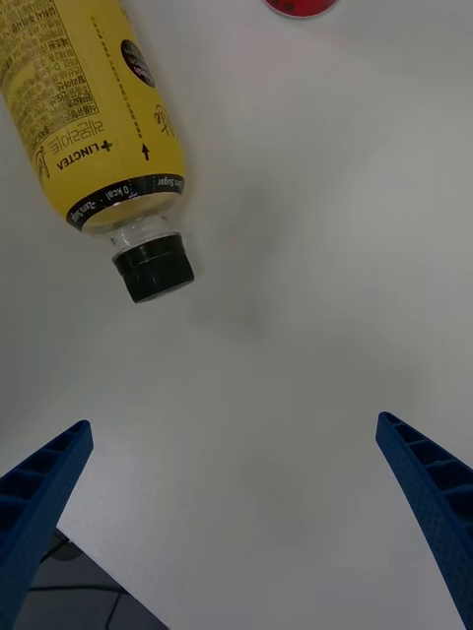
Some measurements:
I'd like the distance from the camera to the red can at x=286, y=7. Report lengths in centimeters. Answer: about 19.9 centimeters
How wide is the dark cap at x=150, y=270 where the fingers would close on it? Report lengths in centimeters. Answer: about 2.8 centimeters
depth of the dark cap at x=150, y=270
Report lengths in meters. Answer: about 0.160 meters
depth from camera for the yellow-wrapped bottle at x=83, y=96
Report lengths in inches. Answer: about 5.5 inches
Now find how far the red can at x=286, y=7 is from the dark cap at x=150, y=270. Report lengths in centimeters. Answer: about 15.9 centimeters
